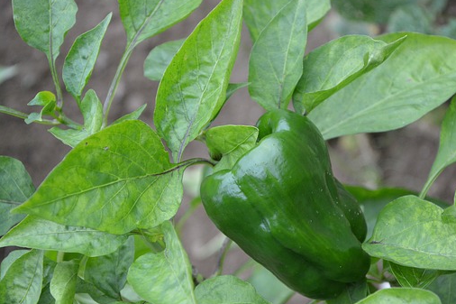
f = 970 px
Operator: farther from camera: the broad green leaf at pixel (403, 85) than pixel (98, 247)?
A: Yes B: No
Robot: A
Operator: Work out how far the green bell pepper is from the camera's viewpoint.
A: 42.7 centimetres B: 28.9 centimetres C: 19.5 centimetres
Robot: A
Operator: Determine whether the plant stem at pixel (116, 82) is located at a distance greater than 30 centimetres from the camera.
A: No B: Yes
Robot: B
